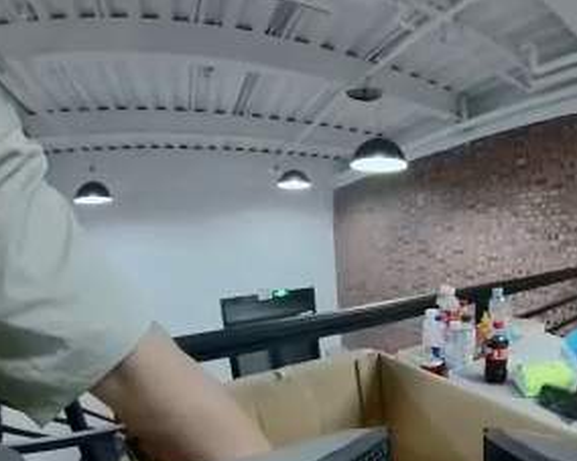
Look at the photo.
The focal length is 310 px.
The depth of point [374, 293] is 5.20 m.
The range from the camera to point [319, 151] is 5.90 m.
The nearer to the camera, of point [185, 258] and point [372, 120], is point [372, 120].
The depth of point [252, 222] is 6.33 m.
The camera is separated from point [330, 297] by 6.76 m.
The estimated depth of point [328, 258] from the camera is 6.72 m.
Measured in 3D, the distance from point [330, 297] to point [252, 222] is 2.27 m.
